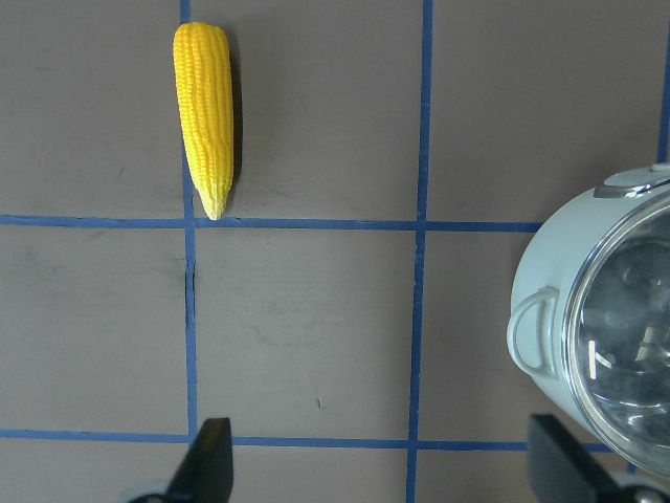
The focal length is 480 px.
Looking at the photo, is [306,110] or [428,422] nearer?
[306,110]

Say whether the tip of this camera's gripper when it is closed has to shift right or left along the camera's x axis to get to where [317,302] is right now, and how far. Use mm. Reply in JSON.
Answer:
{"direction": "left", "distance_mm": 35}

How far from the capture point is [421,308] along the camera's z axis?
51.0 centimetres

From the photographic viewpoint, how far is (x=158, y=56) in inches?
19.22

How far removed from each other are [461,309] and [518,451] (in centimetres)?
17.0

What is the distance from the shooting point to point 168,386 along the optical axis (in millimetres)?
524

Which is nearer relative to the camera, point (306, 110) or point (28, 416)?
point (306, 110)

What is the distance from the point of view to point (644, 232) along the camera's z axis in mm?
444

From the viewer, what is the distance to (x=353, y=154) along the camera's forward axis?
49.4 centimetres

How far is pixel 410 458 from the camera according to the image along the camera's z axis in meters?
0.53

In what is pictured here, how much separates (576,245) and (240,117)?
33.6 centimetres

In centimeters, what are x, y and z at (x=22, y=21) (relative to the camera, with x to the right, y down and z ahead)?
(-31.9, -23.1, 48.4)

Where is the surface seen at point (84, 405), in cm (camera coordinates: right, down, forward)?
(-27.9, 16.9, 52.8)

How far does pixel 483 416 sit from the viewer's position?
522mm

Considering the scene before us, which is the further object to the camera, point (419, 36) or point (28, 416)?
point (28, 416)

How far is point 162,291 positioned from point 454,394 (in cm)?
33.0

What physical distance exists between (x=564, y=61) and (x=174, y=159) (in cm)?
40.5

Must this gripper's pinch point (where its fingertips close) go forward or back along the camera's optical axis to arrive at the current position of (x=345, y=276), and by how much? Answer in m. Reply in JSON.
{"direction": "forward", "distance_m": 0.347}

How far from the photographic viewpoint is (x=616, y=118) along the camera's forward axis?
1.590 feet

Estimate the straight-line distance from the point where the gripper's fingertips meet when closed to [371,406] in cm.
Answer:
37.9

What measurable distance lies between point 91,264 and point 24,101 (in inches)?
7.05

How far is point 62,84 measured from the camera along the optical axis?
49.1 cm

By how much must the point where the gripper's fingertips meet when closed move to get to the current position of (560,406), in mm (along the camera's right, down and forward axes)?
(184, 79, 267)

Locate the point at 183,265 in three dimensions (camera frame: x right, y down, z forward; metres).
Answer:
(-0.164, 0.016, 0.510)

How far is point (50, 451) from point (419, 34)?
0.59 m
